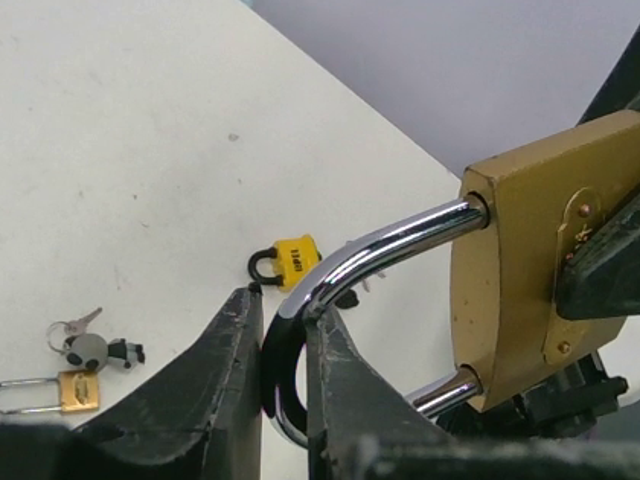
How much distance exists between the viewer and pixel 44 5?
0.643 meters

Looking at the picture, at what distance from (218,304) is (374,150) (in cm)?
28.5

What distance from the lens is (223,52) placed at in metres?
0.724

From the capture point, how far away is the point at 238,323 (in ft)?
0.392

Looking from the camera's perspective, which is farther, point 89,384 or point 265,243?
point 265,243

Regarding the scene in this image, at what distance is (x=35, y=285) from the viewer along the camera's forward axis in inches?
19.72

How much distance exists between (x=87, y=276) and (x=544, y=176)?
1.487ft

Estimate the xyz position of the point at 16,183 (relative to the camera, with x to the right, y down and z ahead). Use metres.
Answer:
(-0.249, -0.046, 0.536)

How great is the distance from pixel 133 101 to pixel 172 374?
0.580 m

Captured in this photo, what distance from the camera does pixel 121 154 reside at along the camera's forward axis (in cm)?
59.6

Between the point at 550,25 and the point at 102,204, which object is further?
the point at 550,25

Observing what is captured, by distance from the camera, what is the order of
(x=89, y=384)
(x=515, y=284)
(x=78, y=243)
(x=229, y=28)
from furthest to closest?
(x=229, y=28), (x=78, y=243), (x=89, y=384), (x=515, y=284)

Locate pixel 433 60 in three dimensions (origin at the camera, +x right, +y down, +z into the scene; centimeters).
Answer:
(13.3, -21.2, 77.6)

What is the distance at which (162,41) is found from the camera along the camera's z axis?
2.263ft

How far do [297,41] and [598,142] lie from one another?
0.742 m

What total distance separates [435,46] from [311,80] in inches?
5.87

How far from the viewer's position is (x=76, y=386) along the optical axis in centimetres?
46.9

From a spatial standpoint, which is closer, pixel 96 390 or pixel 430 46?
pixel 96 390

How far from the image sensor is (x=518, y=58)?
732mm

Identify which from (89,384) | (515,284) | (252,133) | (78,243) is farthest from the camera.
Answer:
(252,133)

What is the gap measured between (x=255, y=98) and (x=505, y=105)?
11.57 inches

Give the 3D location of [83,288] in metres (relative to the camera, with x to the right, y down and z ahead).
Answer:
(-0.187, 0.038, 0.517)

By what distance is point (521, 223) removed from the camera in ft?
0.452
